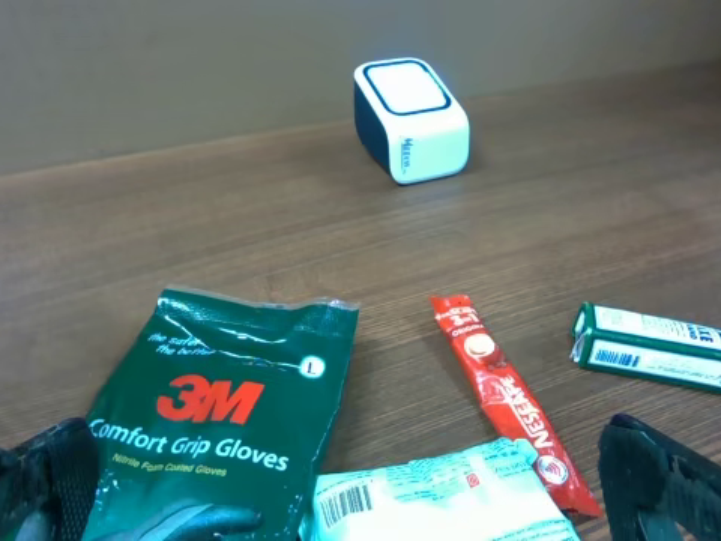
alignment offset from the gripper axis to the small white box at (407, 111) ... 5.3 centimetres to the right / 0.4 centimetres up
measured fingertip distance to the green box at (631, 344) ... 24.8 centimetres
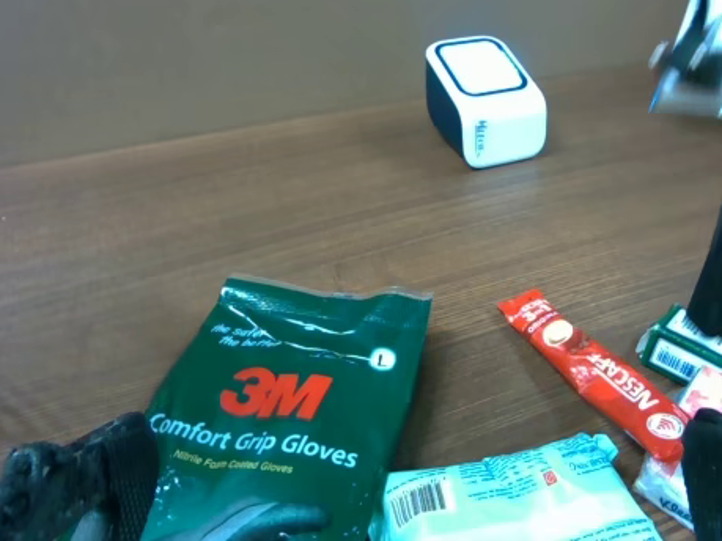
alignment offset from the gripper axis to the small white box at (482, 93) ... 5.3 centimetres to the right / 0.3 centimetres up
measured fingertip distance to the green packet at (280, 406) ... 18.1 centimetres
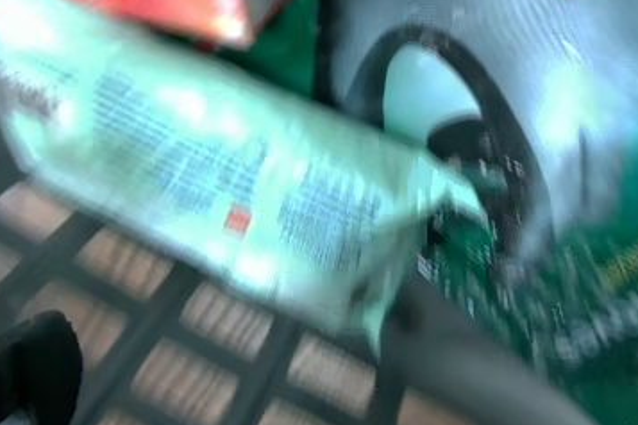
alignment offset from the gripper axis to the green packet at (265, 188) ... 2.4 centimetres to the left / 0.6 centimetres up
